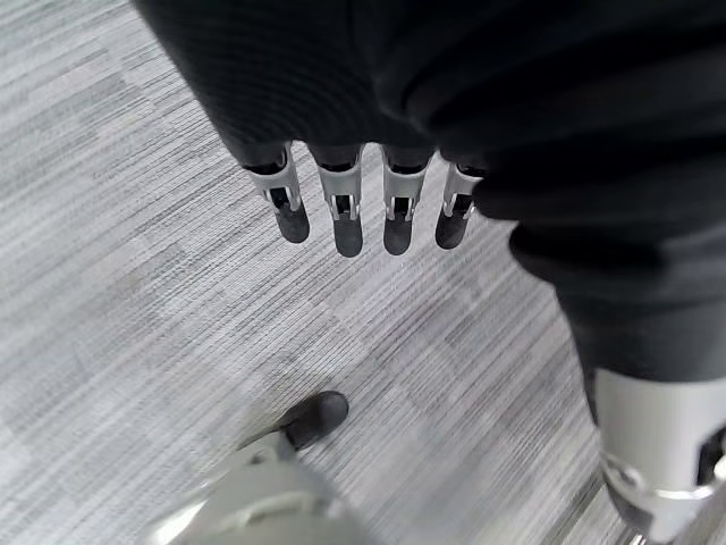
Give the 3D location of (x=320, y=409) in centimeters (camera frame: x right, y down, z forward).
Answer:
(-7.3, 17.0, 51.7)

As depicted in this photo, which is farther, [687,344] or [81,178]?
[81,178]

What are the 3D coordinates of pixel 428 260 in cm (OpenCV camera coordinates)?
(9.9, -5.6, 61.2)

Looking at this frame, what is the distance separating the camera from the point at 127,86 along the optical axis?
587mm

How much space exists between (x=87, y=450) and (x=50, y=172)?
41.4 centimetres

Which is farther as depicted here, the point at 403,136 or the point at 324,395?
the point at 324,395

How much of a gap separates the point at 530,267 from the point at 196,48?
0.247ft

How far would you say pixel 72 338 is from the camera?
499 mm

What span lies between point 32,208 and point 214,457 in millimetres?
455

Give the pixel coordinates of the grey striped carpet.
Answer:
[125, 284]

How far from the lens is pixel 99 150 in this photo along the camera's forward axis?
557 millimetres

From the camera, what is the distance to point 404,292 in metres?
0.592

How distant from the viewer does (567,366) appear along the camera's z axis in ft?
2.002

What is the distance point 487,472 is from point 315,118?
60.6 centimetres

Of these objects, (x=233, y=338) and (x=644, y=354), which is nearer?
(x=644, y=354)

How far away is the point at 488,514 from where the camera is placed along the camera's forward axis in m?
0.546

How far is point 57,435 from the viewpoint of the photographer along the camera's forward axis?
47.4 centimetres

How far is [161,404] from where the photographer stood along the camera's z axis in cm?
50.1
